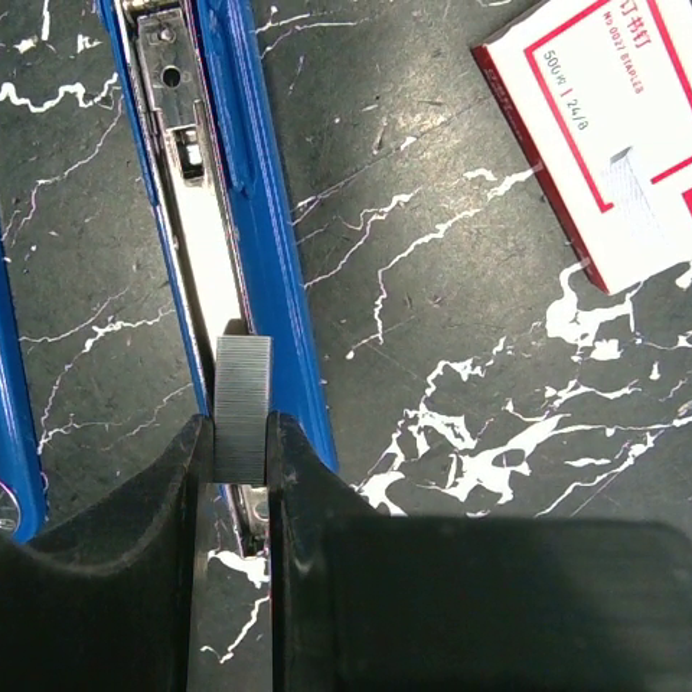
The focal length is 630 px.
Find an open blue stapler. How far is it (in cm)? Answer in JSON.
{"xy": [274, 245], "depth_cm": 15.8}
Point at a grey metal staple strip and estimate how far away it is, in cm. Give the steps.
Pixel: (242, 375)
Edge pixels: (238, 483), (244, 334)
Apparent size = sqrt((244 - 238)**2 + (483 - 334)**2) = 149 px
Real size ~ 3.4 cm
Depth = focal length * real size / apparent size = 630 * 3.4 / 149 = 14.4 cm
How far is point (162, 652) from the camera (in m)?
0.07
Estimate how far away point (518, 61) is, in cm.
13.6
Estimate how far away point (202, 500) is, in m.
0.11
